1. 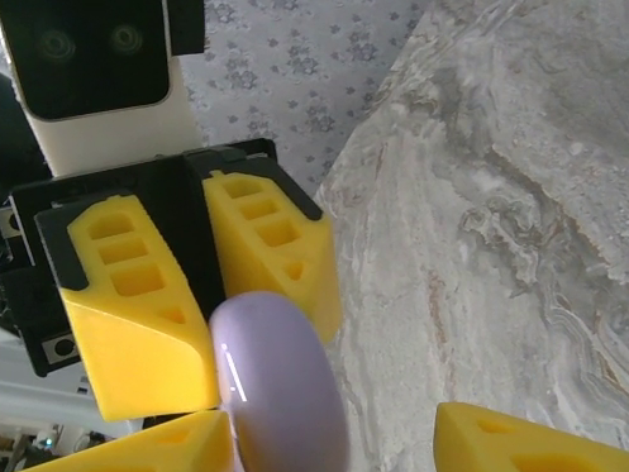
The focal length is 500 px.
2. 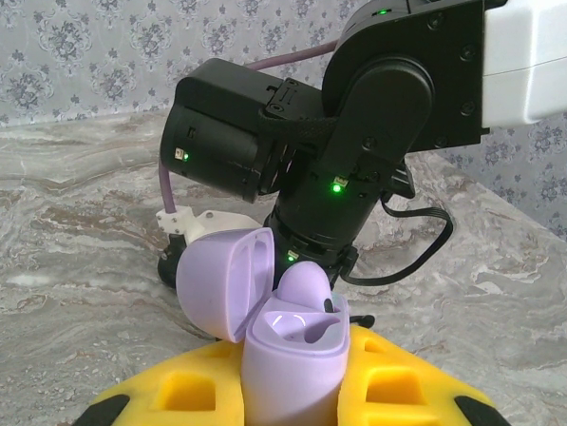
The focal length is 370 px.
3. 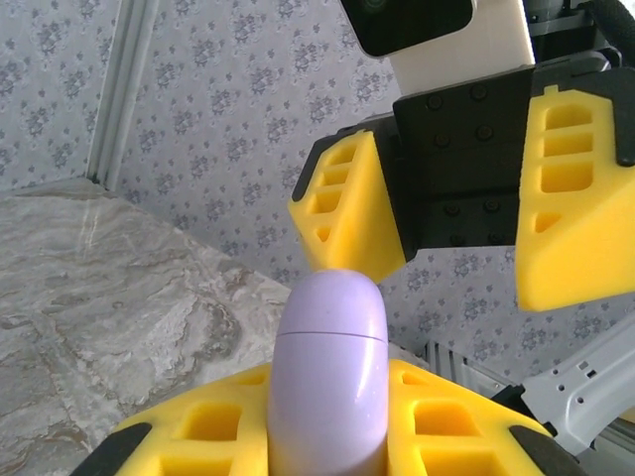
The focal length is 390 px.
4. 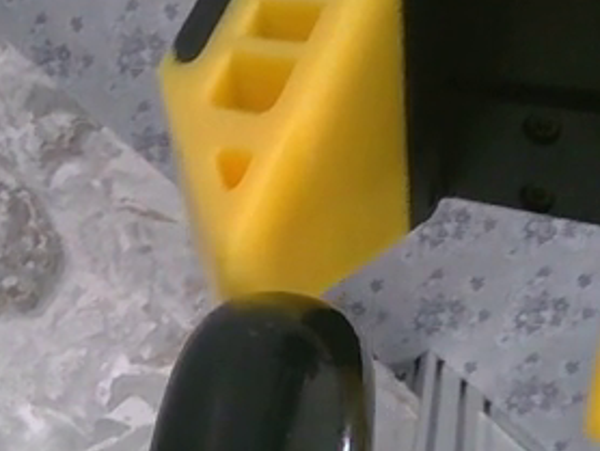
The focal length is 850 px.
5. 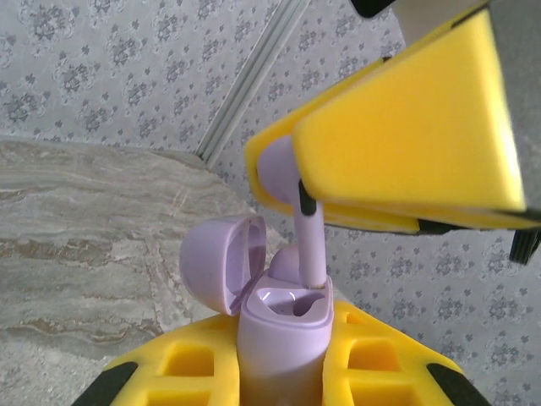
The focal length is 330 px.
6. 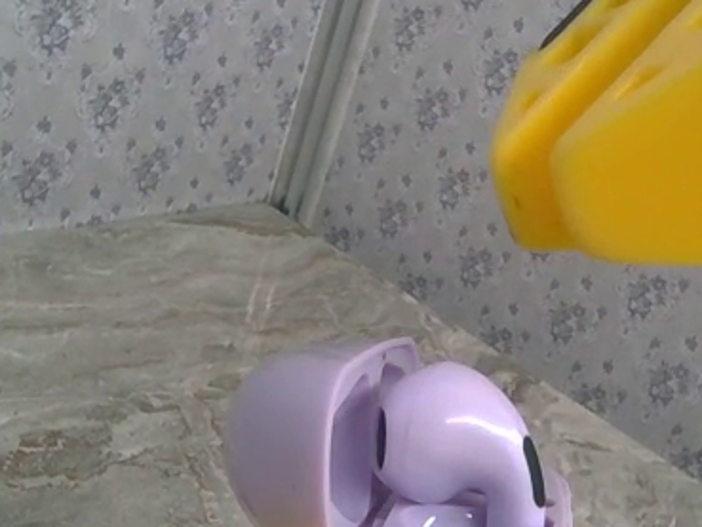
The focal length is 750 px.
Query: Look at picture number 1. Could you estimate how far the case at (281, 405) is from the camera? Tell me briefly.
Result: About 86 mm from the camera.
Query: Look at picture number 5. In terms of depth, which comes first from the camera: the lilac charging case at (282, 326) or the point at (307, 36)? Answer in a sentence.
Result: The closer one is the lilac charging case at (282, 326).
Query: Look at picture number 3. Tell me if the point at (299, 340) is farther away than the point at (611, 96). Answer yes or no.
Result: No
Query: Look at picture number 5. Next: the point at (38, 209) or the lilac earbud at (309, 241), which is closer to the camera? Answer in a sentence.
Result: The lilac earbud at (309, 241) is nearer the lens.
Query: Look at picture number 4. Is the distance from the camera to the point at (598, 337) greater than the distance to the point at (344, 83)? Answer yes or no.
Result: Yes
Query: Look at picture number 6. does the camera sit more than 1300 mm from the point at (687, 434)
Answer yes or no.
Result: No
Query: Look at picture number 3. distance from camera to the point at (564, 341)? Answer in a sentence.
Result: It's 685 mm away.
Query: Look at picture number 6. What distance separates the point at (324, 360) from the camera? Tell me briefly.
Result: Estimated at 75 mm.
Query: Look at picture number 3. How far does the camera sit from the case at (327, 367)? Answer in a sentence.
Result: The case at (327, 367) sits about 60 mm away.
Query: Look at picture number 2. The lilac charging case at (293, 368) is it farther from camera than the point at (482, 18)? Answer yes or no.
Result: No
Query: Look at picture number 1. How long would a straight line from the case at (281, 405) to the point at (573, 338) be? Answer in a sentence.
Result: It comes to 270 mm.
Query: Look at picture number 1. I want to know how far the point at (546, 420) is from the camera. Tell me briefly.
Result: About 292 mm from the camera.
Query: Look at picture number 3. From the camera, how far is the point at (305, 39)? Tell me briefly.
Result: Maybe 635 mm.
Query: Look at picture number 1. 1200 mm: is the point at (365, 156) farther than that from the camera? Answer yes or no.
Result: No
